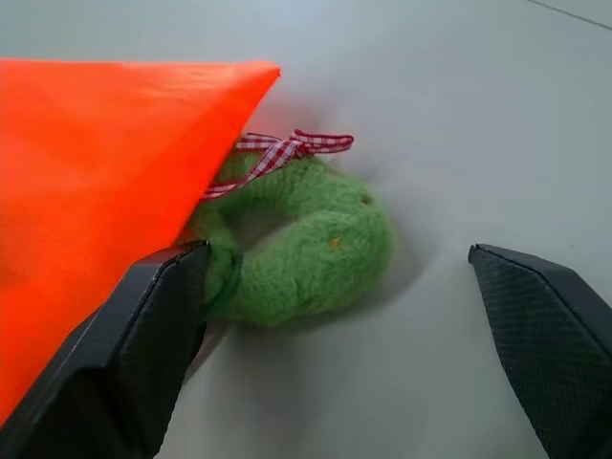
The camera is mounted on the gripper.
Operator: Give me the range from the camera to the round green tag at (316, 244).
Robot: approx. 9.1 cm
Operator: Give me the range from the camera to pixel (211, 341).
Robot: approx. 10.6 cm
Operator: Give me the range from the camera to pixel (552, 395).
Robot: approx. 6.9 cm
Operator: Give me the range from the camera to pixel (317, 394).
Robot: approx. 9.4 cm
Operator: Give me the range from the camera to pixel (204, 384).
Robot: approx. 9.9 cm
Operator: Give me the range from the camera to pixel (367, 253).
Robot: approx. 8.9 cm
